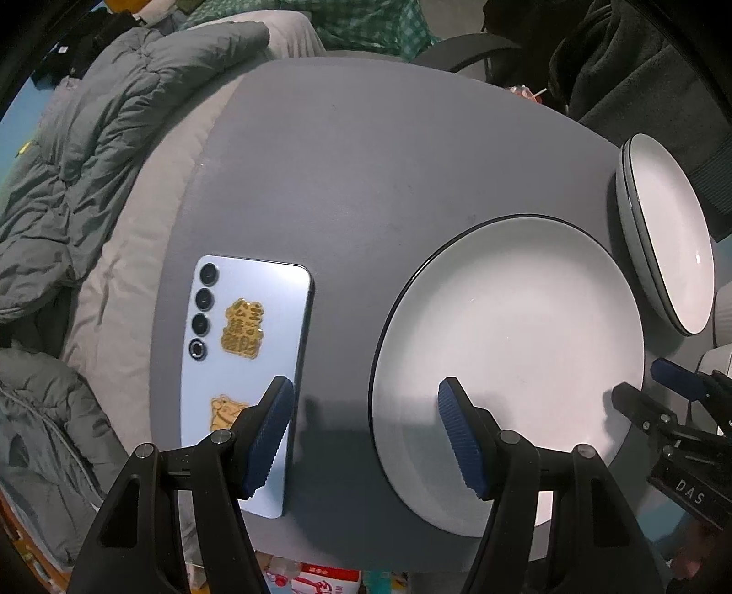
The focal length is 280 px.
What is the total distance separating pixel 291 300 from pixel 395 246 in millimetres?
61

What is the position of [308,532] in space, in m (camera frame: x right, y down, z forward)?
(-0.037, 0.144, 0.135)

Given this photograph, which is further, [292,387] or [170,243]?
[170,243]

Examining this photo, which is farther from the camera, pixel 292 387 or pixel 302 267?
pixel 302 267

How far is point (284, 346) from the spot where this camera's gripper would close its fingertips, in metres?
0.04

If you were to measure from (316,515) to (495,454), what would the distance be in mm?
128

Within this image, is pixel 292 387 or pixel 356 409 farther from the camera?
pixel 356 409

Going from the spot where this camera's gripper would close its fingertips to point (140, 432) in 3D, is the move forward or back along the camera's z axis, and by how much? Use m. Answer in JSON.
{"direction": "forward", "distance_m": 0.254}

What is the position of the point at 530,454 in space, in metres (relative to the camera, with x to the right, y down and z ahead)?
(0.047, 0.042, 0.062)

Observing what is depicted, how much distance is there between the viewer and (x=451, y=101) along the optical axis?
152 millimetres

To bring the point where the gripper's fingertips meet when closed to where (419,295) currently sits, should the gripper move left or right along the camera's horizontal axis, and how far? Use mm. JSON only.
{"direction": "right", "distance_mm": 23}

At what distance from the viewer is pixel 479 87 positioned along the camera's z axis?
0.15 meters

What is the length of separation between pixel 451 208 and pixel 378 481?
0.16 meters

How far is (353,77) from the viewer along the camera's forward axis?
154 mm

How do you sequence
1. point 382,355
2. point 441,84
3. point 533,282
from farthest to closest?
point 441,84
point 533,282
point 382,355

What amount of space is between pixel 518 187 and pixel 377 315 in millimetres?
121

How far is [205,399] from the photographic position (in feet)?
0.45

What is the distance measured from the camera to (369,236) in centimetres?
14.6

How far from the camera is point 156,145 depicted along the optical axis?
0.41 meters

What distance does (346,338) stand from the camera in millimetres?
143

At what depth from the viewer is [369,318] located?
0.14 metres

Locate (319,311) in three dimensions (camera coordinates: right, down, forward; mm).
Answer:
(-24, 2, 144)

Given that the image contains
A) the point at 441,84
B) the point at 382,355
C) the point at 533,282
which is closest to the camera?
the point at 382,355

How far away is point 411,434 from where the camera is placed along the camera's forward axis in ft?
0.40

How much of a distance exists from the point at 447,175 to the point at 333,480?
189 millimetres

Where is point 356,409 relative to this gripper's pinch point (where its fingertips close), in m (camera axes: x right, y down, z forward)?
(-0.004, 0.018, 0.010)

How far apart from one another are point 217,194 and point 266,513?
0.660ft
